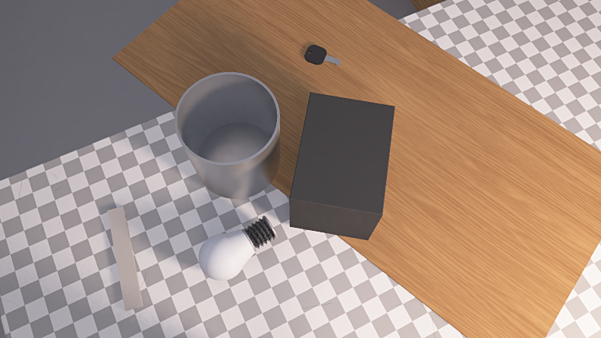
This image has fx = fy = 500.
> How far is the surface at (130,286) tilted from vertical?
90 degrees.
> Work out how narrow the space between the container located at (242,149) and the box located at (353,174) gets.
2 centimeters.
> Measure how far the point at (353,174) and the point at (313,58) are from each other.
20 centimeters.
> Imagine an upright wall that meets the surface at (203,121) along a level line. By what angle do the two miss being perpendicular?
89 degrees.
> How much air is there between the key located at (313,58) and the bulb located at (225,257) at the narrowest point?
20 centimeters.
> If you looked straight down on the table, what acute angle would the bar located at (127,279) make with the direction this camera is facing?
20 degrees.
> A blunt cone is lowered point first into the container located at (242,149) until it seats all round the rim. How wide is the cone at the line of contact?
9 centimeters.
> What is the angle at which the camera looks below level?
68 degrees.
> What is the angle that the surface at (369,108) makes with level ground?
0 degrees.
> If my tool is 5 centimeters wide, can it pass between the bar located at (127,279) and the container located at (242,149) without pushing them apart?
Yes.
